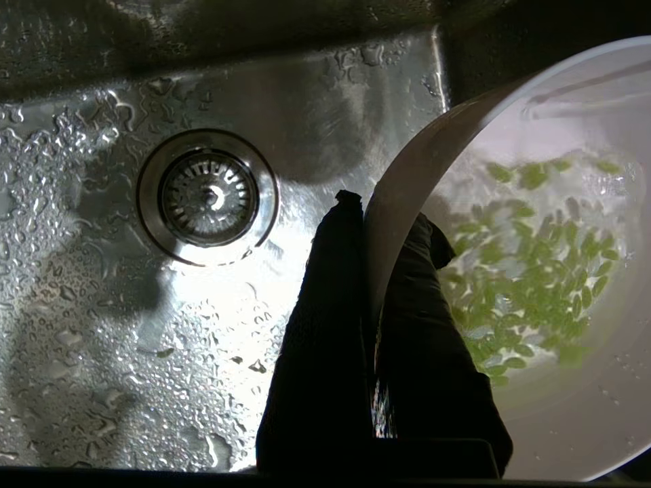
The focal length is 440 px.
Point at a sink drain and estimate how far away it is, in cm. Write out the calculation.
Pixel: (208, 197)
Edges: (137, 197), (277, 197)
Apparent size = 277 - 137 = 140 px
Physical size ≈ 11.5 cm
Distance = focal length * physical size / apparent size = 440 * 11.5 / 140 = 36.1 cm
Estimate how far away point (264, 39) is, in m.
0.334
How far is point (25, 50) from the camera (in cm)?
29.1
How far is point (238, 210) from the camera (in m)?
0.382
